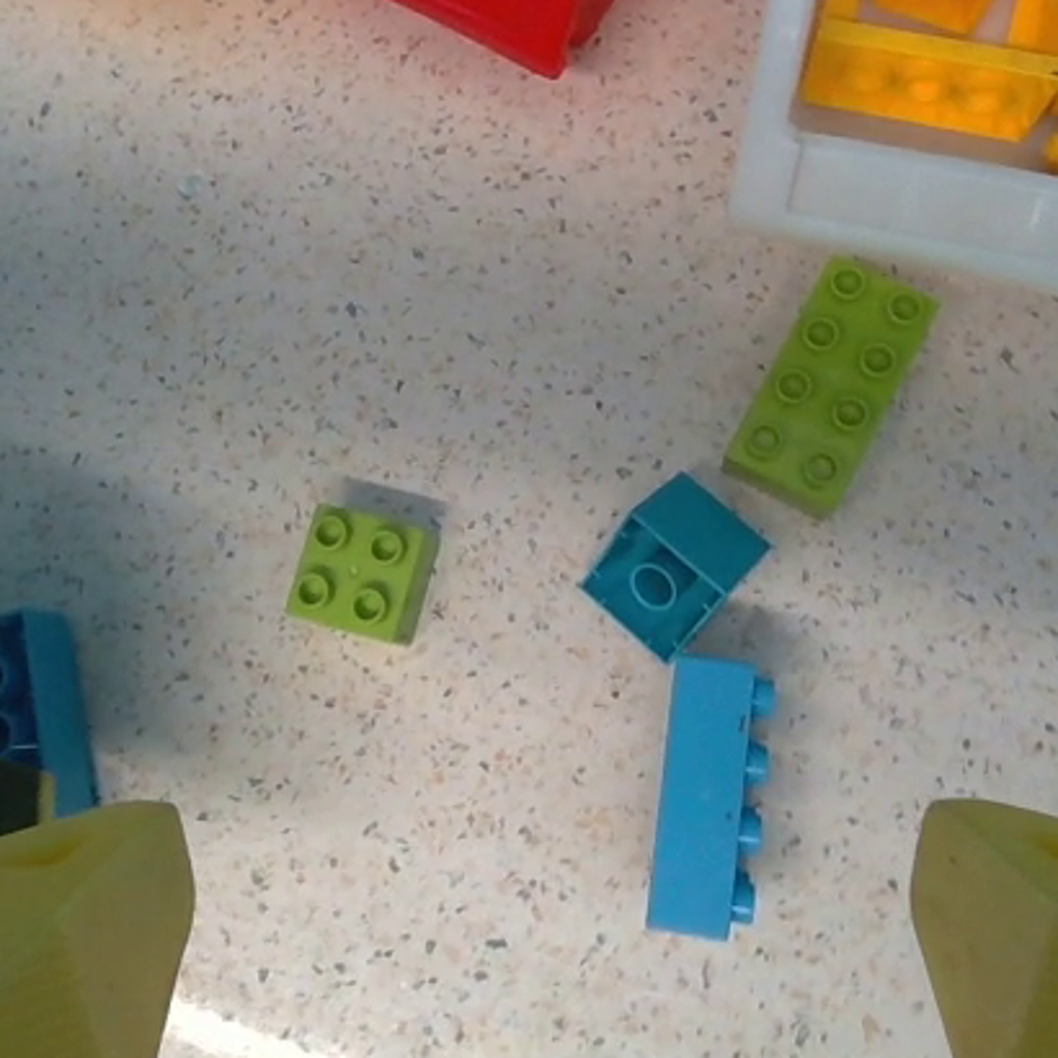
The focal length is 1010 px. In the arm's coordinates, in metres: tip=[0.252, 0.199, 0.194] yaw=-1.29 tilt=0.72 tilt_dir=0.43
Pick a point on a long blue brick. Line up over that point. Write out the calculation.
Long blue brick: at (710, 793)
Where the gripper would land: (639, 776)
Error right in the picture ≈ 0.018 m
Error up in the picture ≈ -0.003 m
Picture right, in the arm's axes = (cos(yaw), sin(yaw)) = (cos(-1.29), sin(-1.29)) = (0.277, -0.961)
Picture up, in the arm's axes = (-sin(yaw), cos(yaw)) = (0.961, 0.277)
Move = error right × picture right + error up × picture up = 0.018 × (0.277, -0.961) + (-0.003) × (0.961, 0.277) = (0.002, -0.018) m
Goal = tip + move = (0.252, 0.199) + (0.002, -0.018) = (0.254, 0.181) m
Length of the move = √(0.002² + (-0.018)²) = 0.018 m
Lined up before moving (within 0.02 m)? 0.018 < 0.02, so yes
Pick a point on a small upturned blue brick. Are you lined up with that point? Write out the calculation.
Small upturned blue brick: at (674, 566)
Where the gripper would land: (639, 776)
Error right in the picture ≈ 0.012 m
Error up in the picture ≈ 0.052 m
Picture right, in the arm's axes = (cos(yaw), sin(yaw)) = (cos(-1.29), sin(-1.29)) = (0.277, -0.961)
Picture up, in the arm's axes = (-sin(yaw), cos(yaw)) = (0.961, 0.277)
Move = error right × picture right + error up × picture up = 0.012 × (0.277, -0.961) + 0.052 × (0.961, 0.277) = (0.053, 0.003) m
Goal = tip + move = (0.252, 0.199) + (0.053, 0.003) = (0.305, 0.202) m
Length of the move = √(0.053² + 0.003²) = 0.053 m
Lined up (within 0.02 m)? 0.053 ≥ 0.02, so no
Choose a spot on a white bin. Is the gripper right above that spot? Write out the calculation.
White bin: at (945, 197)
Where the gripper would land: (639, 776)
Error right in the picture ≈ 0.082 m
Error up in the picture ≈ 0.138 m
Picture right, in the arm's axes = (cos(yaw), sin(yaw)) = (cos(-1.29), sin(-1.29)) = (0.277, -0.961)
Picture up, in the arm's axes = (-sin(yaw), cos(yaw)) = (0.961, 0.277)
Move = error right × picture right + error up × picture up = 0.082 × (0.277, -0.961) + 0.138 × (0.961, 0.277) = (0.155, -0.041) m
Goal = tip + move = (0.252, 0.199) + (0.155, -0.041) = (0.407, 0.158) m
Length of the move = √(0.155² + (-0.041)²) = 0.160 m
Lined up (within 0.02 m)? 0.160 ≥ 0.02, so no
